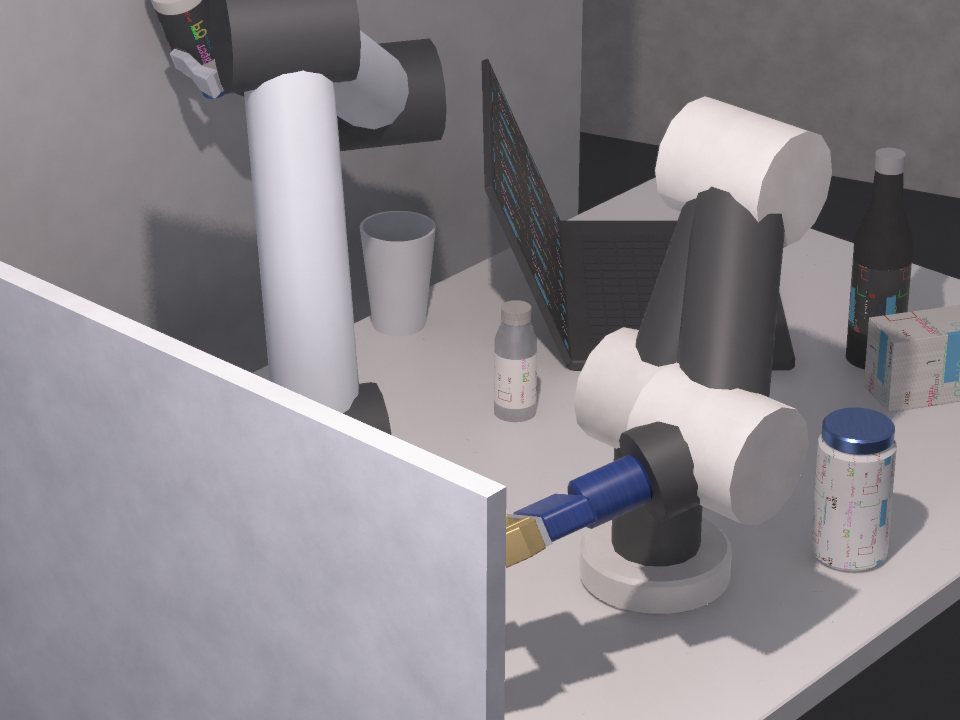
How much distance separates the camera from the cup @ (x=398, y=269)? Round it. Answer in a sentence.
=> Along the camera's viewing axis, the cup @ (x=398, y=269) is 2.8 m out.
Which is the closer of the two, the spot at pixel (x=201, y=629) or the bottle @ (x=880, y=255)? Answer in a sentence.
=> Checking the spot at pixel (x=201, y=629) against the bottle @ (x=880, y=255), the one with less depth is the spot at pixel (x=201, y=629).
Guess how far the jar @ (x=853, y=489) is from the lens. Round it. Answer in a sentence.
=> The distance from the camera to the jar @ (x=853, y=489) is 2.4 m.
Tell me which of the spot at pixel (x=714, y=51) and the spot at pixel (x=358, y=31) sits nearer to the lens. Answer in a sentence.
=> Of the spot at pixel (x=714, y=51) and the spot at pixel (x=358, y=31), the one in front from the camera's view is the spot at pixel (x=358, y=31).
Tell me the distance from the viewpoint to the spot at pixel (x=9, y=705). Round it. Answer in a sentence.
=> From the viewpoint of this photo, the spot at pixel (x=9, y=705) is 2.4 m away.
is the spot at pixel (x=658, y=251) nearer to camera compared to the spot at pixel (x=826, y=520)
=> no
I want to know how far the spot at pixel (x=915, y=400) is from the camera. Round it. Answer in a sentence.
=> The camera sees the spot at pixel (x=915, y=400) at a depth of 2.7 m.
